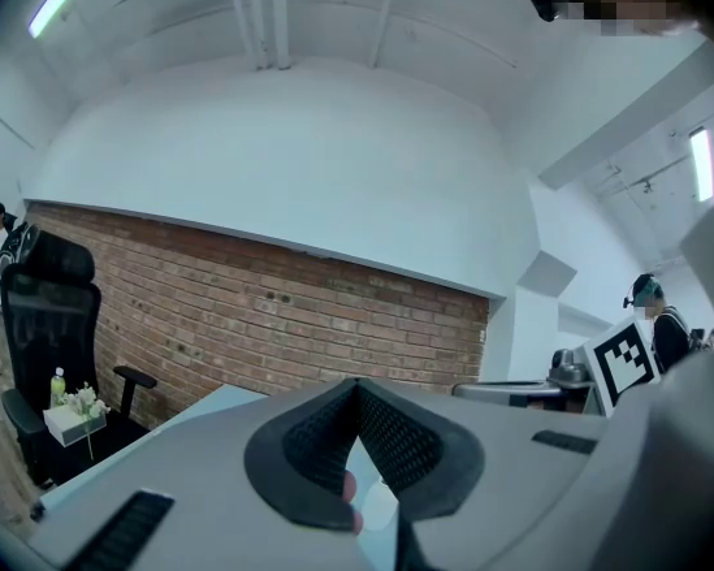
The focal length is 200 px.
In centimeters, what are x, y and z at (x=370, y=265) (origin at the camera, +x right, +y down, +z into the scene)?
(5.6, -8.4, 83.8)

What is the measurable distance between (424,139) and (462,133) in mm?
371

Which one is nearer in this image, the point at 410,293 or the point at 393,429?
the point at 393,429

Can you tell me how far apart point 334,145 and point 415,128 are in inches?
20.92

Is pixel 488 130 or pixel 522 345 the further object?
pixel 488 130

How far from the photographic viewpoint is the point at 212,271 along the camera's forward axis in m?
0.80

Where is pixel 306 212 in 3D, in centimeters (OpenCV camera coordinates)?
(-21.1, -30.5, 77.7)

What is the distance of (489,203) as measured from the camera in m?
0.95

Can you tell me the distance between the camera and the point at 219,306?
2.570 ft

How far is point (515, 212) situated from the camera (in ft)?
2.84

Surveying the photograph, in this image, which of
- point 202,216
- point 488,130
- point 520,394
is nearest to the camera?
point 520,394

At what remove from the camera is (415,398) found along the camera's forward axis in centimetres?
8.1

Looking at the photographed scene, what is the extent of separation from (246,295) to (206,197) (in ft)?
1.64

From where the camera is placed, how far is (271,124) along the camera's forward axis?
2.725 feet

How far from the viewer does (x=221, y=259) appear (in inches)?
32.17

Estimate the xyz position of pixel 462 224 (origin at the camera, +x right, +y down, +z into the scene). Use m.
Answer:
(0.524, -0.303, 0.888)

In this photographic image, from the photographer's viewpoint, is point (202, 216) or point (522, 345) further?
point (522, 345)

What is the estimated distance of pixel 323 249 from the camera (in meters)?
0.77

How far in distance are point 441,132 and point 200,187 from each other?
1.40m

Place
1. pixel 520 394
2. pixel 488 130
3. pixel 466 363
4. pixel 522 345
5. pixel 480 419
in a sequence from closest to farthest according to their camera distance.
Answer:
pixel 480 419, pixel 520 394, pixel 522 345, pixel 466 363, pixel 488 130

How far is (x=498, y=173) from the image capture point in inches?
39.92

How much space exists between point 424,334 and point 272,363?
711mm

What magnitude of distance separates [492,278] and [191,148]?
68.00 inches
